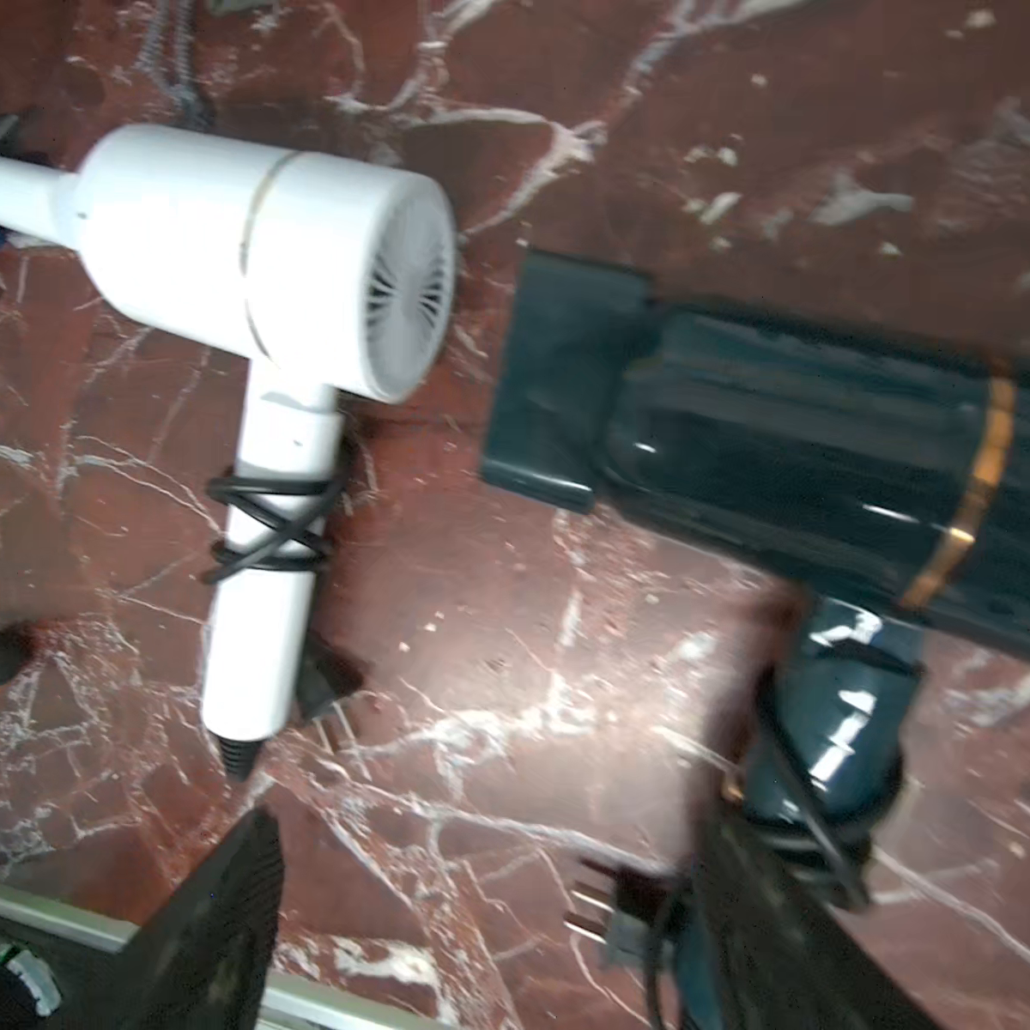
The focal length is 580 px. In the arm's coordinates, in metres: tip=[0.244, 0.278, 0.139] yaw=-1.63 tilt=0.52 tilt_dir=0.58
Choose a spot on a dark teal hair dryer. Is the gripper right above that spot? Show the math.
Dark teal hair dryer: pixel (880, 463)
Going straight down, the gripper lands at: (598, 633)
Error right in the image ≈ 0.071 m
Error up in the image ≈ 0.057 m
Image right, in the arm's axes = (cos(yaw), sin(yaw)) = (cos(-1.63), sin(-1.63)) = (-0.059, -0.998)
Image up, in the arm's axes = (-sin(yaw), cos(yaw)) = (0.998, -0.059)
Move = error right × image right + error up × image up = 0.071 × (-0.059, -0.998) + 0.057 × (0.998, -0.059) = (0.053, -0.074) m
New position = tip + move = (0.244, 0.278) + (0.053, -0.074) = (0.297, 0.204) m
Distance to move = √(0.053² + (-0.074)²) = 0.091 m
Lined up (within 0.02 m)? 0.091 ≥ 0.02, so no
